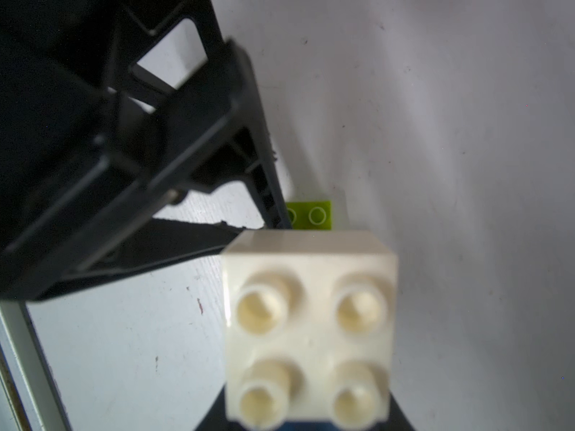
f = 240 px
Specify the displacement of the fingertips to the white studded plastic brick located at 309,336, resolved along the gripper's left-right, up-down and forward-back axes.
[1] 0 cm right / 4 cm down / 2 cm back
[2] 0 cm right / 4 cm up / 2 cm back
2
